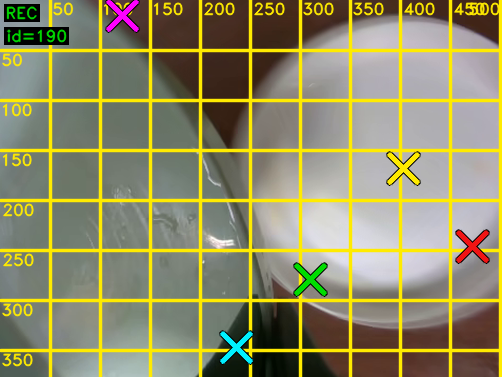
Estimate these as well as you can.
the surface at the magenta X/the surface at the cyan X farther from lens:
The surface at the magenta X.
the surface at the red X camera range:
0.19 m.
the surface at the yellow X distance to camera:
0.21 m.
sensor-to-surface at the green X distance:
0.23 m.
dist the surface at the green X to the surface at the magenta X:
0.33 m.
